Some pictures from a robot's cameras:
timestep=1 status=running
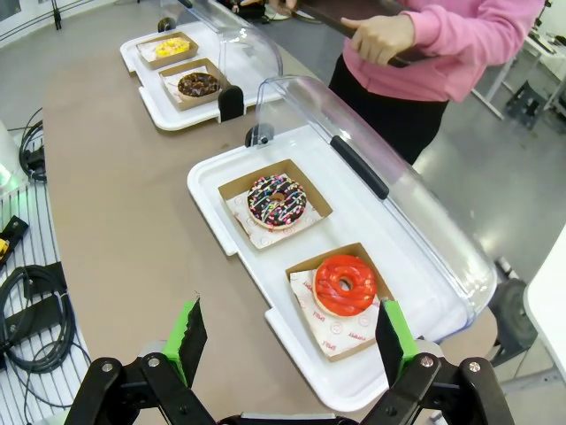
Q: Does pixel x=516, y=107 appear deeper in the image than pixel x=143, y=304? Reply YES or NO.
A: YES.
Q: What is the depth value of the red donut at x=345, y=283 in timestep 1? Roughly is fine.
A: 46 cm.
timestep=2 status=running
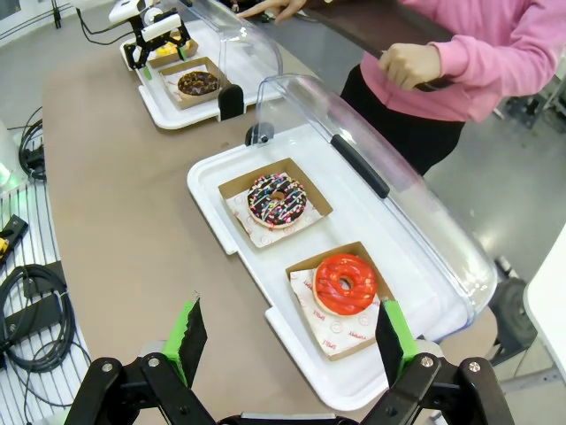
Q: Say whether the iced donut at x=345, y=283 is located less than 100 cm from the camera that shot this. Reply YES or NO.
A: YES.
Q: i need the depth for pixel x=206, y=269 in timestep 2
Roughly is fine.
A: 46 cm.
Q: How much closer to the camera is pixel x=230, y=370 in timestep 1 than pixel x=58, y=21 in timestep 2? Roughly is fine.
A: 194 cm.
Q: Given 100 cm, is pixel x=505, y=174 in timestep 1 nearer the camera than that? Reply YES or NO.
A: NO.
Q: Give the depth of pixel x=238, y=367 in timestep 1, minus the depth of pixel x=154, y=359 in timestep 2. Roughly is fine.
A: 30 cm.
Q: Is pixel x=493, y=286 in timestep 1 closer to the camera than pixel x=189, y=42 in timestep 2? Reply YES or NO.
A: YES.
